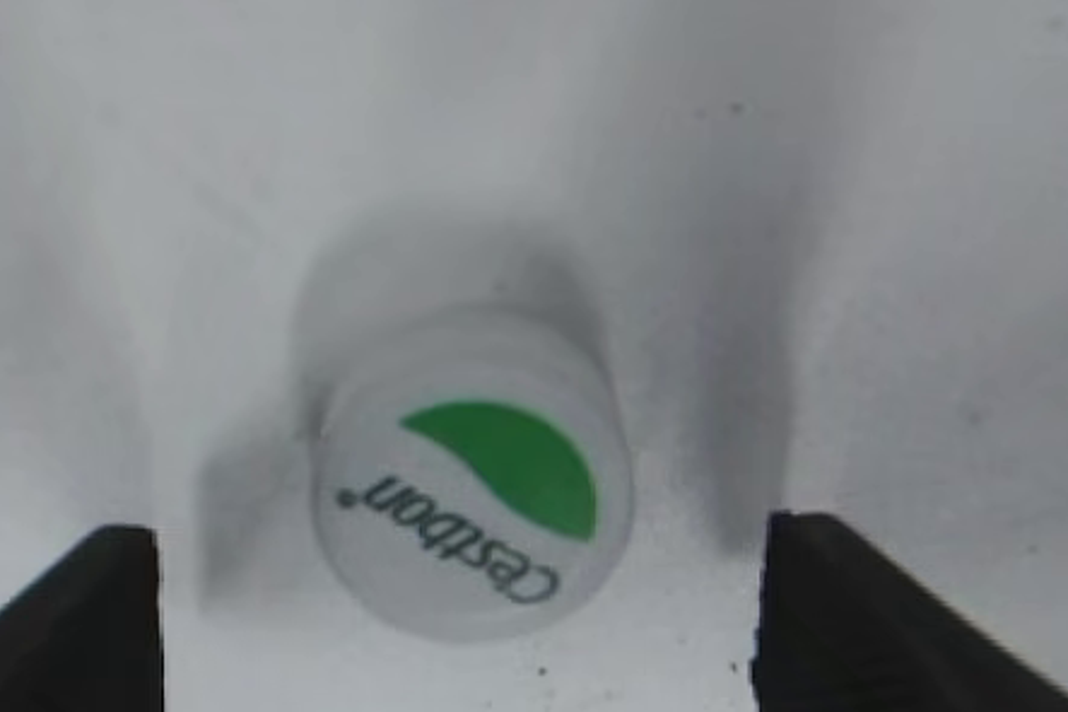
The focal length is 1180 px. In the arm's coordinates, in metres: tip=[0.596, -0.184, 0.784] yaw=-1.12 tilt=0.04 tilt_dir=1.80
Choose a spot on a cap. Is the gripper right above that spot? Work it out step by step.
Cap: pixel (468, 467)
Going straight down, the gripper lands at: (466, 612)
Error right in the picture ≈ 0.000 m
Error up in the picture ≈ 0.020 m
Picture right, in the arm's axes = (cos(yaw), sin(yaw)) = (cos(-1.12), sin(-1.12)) = (0.436, -0.900)
Picture up, in the arm's axes = (-sin(yaw), cos(yaw)) = (0.900, 0.436)
Move = error right × picture right + error up × picture up = 0.000 × (0.436, -0.900) + 0.020 × (0.900, 0.436) = (0.018, 0.009) m
Goal = tip + move = (0.596, -0.184) + (0.018, 0.009) = (0.614, -0.175) m
Length of the move = √(0.018² + 0.009²) = 0.02012 m
Lined up (within 0.02 m)? 0.02012 ≥ 0.02, so no
